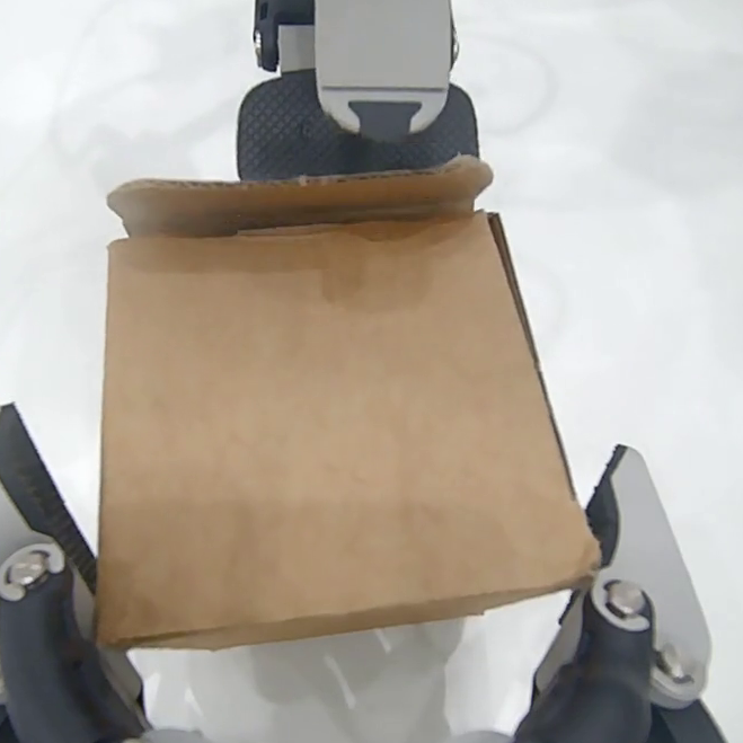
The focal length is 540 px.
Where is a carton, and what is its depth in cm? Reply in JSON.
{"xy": [321, 417], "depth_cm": 9.5}
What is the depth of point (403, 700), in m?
0.149
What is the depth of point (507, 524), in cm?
8.8
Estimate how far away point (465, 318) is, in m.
0.102
